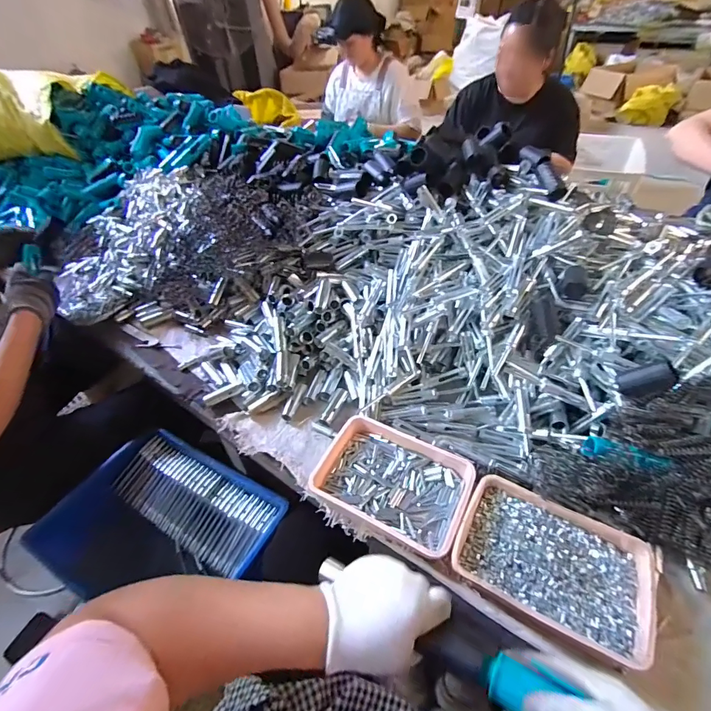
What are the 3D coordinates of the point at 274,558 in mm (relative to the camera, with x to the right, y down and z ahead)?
(-134, 336, 644)

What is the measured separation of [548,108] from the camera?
4.624 ft

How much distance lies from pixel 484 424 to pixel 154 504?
681 millimetres

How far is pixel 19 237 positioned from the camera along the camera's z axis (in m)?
0.764

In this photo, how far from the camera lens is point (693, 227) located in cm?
98.0

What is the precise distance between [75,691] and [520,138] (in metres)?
1.729

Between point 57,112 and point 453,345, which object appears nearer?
point 453,345

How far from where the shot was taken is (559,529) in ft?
1.576

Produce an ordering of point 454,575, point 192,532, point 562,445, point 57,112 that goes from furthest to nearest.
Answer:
point 57,112 > point 192,532 > point 562,445 > point 454,575

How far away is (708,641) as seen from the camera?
41.5cm

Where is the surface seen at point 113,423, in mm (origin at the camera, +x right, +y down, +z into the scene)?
(-590, 166, 944)

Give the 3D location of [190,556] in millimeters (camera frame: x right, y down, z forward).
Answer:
(-328, 399, 774)

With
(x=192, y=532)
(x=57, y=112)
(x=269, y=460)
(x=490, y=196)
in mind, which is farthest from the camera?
(x=57, y=112)

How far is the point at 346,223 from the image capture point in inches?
29.50

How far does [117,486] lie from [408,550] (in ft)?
2.211

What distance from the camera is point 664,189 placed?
1.926 m

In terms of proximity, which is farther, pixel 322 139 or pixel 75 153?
pixel 75 153

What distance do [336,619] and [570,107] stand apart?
1755 millimetres

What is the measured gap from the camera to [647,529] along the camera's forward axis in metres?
0.472

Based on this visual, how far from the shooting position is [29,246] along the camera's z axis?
2.532 feet

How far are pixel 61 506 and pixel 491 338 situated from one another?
2.793 ft

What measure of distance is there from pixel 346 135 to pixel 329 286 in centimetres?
56.1

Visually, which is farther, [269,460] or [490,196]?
[490,196]
